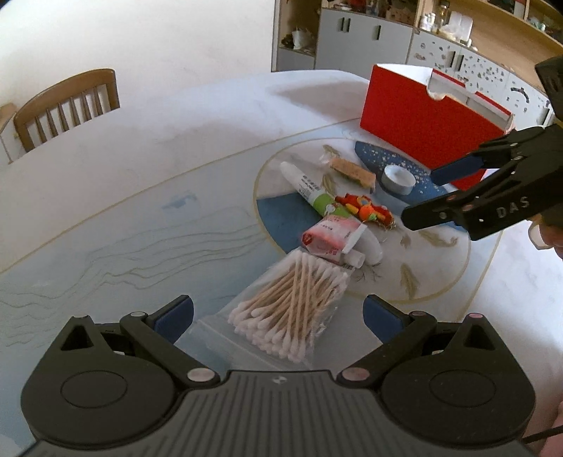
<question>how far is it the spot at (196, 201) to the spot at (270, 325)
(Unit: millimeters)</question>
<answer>145</answer>
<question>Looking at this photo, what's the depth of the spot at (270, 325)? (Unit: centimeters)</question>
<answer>14.8</answer>
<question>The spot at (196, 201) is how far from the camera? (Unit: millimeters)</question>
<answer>241</answer>
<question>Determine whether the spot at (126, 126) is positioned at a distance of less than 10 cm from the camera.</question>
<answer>No.</answer>
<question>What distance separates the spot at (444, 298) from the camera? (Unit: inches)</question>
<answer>7.3</answer>
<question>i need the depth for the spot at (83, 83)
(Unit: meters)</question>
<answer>0.646</answer>
